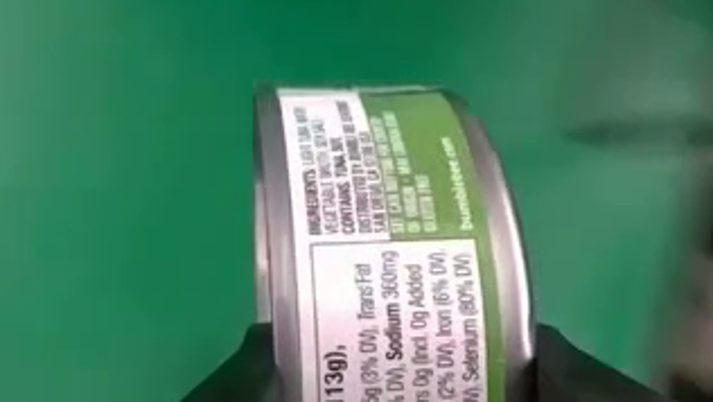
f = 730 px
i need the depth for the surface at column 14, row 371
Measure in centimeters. roughly 22.9 cm
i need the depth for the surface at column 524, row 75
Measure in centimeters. roughly 31.2 cm
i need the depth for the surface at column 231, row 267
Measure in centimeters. roughly 26.0 cm
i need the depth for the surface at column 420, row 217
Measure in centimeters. roughly 9.4 cm
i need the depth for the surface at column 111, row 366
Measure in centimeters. roughly 24.2 cm
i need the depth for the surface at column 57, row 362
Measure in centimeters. roughly 23.5 cm
